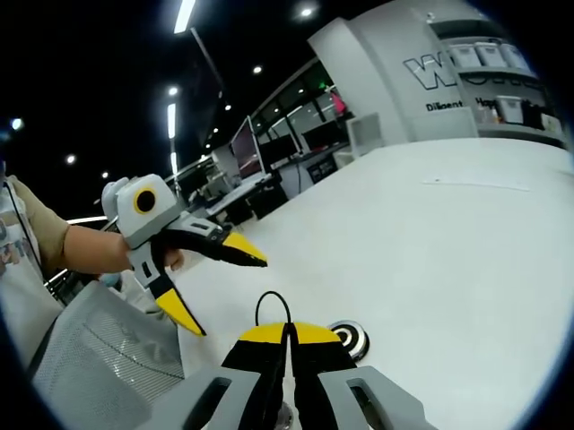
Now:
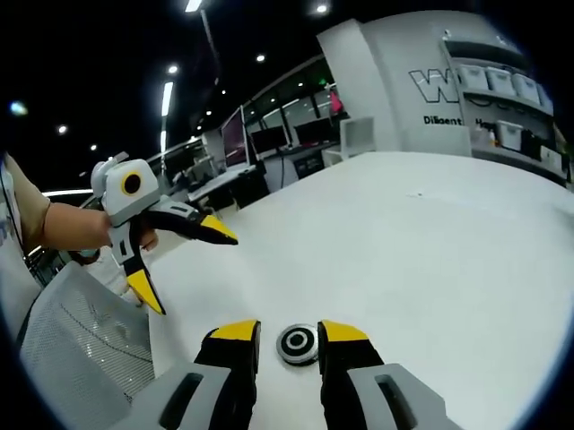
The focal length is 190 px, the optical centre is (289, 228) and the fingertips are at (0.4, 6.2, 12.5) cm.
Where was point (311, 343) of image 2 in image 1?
[356, 339]
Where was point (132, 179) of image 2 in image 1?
[145, 196]
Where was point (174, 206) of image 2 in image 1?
[194, 223]
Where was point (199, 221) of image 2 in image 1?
[221, 241]
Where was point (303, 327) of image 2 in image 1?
[345, 323]
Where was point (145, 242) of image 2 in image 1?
[170, 262]
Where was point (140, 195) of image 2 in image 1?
[156, 213]
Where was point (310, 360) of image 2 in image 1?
[356, 357]
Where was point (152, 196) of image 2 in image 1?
[169, 213]
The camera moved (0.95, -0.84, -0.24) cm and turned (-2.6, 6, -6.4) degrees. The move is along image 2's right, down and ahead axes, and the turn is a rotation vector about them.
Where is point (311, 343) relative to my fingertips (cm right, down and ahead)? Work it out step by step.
Match in image 1: (356, 339)
Lens distortion: too large to triangulate
Estimated depth ~ 14.3 cm
Right of the camera ~ 2.0 cm
Down from the camera ~ 10.0 cm
Offset = (right, down, depth) - fingertips = (2.0, 10.0, 14.3) - (0.4, 6.2, 12.5) = (1.6, 3.8, 1.8) cm
Between the fingers? no
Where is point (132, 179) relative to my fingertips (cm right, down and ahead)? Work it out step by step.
Match in image 1: (145, 196)
Lens distortion: too large to triangulate
Estimated depth ~ 15.9 cm
Right of the camera ~ -18.2 cm
Down from the camera ~ -5.7 cm
Offset = (right, down, depth) - fingertips = (-18.2, -5.7, 15.9) - (0.4, 6.2, 12.5) = (-18.6, -11.9, 3.4) cm
Between the fingers? no
